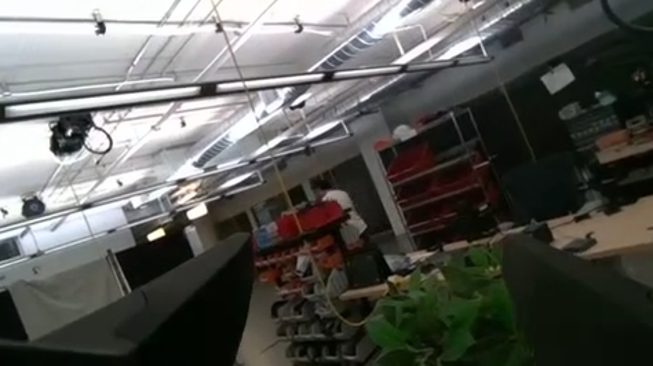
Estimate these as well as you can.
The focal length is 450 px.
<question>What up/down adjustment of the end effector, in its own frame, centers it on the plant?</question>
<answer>down 0.195m</answer>
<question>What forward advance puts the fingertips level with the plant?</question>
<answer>~0.215m</answer>
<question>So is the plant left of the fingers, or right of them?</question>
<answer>right</answer>
